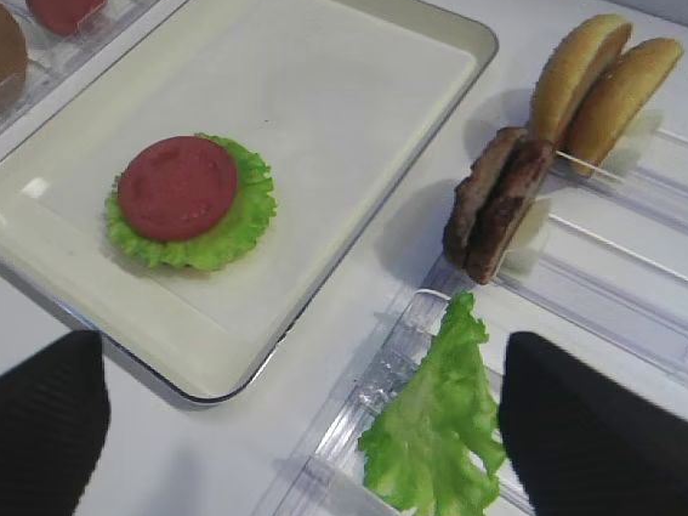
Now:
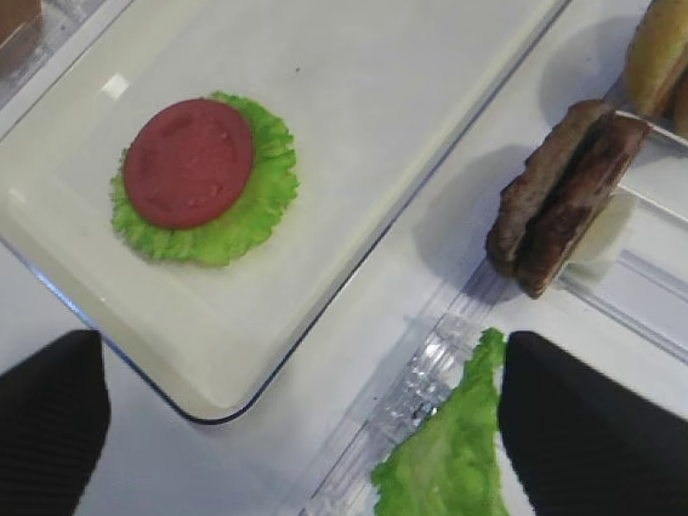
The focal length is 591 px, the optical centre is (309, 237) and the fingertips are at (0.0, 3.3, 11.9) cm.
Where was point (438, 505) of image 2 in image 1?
[428, 435]
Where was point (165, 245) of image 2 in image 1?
[159, 254]
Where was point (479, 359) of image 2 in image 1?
[454, 304]
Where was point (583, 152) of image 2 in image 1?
[512, 159]
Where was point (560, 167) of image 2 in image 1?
[497, 170]
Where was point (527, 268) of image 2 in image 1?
[477, 251]
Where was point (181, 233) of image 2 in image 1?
[173, 245]
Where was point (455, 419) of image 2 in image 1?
[440, 354]
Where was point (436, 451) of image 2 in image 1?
[424, 387]
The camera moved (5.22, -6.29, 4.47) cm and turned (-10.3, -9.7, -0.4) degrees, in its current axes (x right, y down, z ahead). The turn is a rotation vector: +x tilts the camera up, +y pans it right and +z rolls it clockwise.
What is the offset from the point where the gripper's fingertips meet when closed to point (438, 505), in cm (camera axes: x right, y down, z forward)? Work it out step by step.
Match in image 1: (428, 435)
Lens distortion: small
Corrected for the turn = (428, 435) rotated by (10.3, 9.7, 0.4) degrees = (528, 330)
Shift in y = 330 - 505 = -175 px
Pixels from centre = 330 - 237 = 93 px
Depth = (focal length · move down - pixels from centre · move ahead) / shift = (591 · (-6.29) - 93 · 4.47) / (-175) = (-3717.39 - 415.71) / (-175) = -4133.1 / (-175) = 23.6 cm
Right of the camera ≈ 5.1 cm
Down from the camera ≈ 10.6 cm
From the fingertips = (right, down, depth) - fingertips = (5.1, 10.6, 23.6) - (0.0, 3.3, 11.9) = (5.1, 7.3, 11.7) cm
Between the fingers? no
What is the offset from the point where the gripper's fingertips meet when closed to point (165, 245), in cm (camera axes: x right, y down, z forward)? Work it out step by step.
Match in image 1: (159, 254)
Lens distortion: small
Corrected for the turn = (159, 254) rotated by (10.3, 9.7, 0.4) degrees = (262, 147)
Shift in y = 147 - 245 = -98 px
Pixels from centre = 147 - 237 = -90 px
Depth = (focal length · move down - pixels from centre · move ahead) / shift = (591 · (-6.29) - (-90) · 4.47) / (-98) = (-3717.39 - (-402.3)) / (-98) = -3315.09 / (-98) = 33.8 cm
Right of the camera = (x - centre x) · depth / focal length = (165 - 309) · 33.8 / 591 = -8.2 cm
Down from the camera = (y - centre y) · depth / focal length = (245 - 237) · 33.8 / 591 = 0.5 cm
From the fingertips = (right, down, depth) - fingertips = (-8.2, 0.5, 33.8) - (0.0, 3.3, 11.9) = (-8.2, -2.8, 21.9) cm
Between the fingers? no
